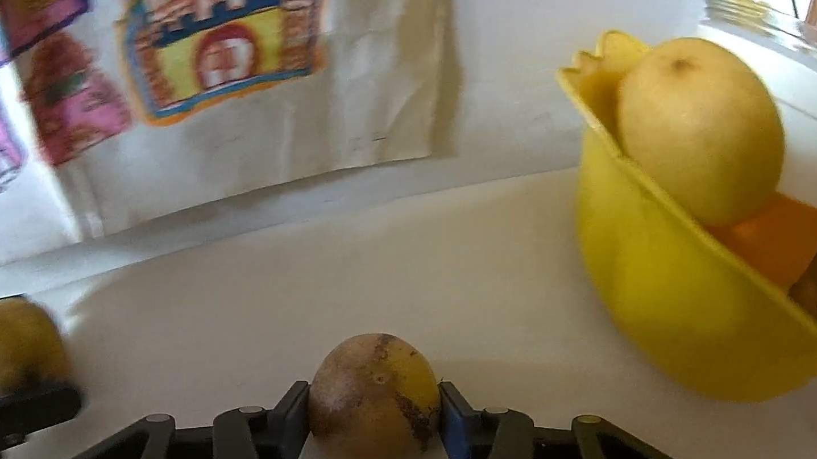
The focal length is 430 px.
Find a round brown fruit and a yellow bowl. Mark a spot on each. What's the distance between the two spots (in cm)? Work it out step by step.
Round brown fruit: pixel (373, 393), depth ~ 11.7 cm
Yellow bowl: pixel (711, 321), depth ~ 11.2 cm
Offset in the image plane ~ 11.7 cm
Depth offset = 11.7 - 11.2 = 0.5 cm
Total distance = sqrt(offset in the image plane**2 + depth offset**2) = sqrt(11.7**2 + 0.5**2) = 11.7 cm
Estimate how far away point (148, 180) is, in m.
0.17
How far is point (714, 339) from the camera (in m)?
0.12
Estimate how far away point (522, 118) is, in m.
0.22
